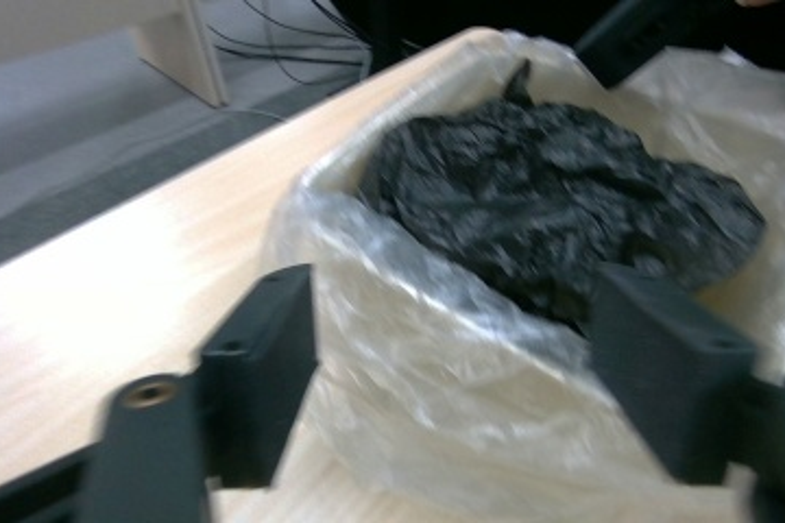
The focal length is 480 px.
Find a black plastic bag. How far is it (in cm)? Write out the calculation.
Location: (517, 181)
Endpoints: (411, 121), (701, 286)
Size in pixels = √((701 - 411)² + (286 - 121)²) = 334 px
Real size ≈ 11.6 cm
Distance = focal length · real size / size in pixels = 480 · 11.6 / 334 = 16.7 cm
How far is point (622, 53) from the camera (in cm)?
18.5
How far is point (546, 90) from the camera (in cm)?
22.9
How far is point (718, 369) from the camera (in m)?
0.066
